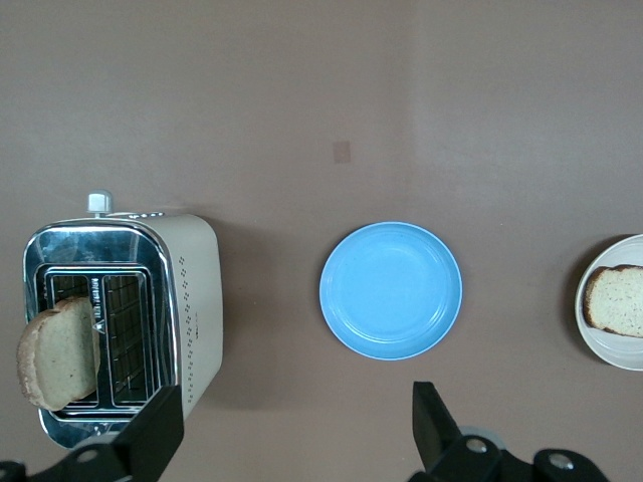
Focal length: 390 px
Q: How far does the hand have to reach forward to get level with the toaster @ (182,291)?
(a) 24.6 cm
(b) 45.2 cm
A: a
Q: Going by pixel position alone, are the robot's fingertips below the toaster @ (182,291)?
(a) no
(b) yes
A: b
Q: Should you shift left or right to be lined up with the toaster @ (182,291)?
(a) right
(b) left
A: b
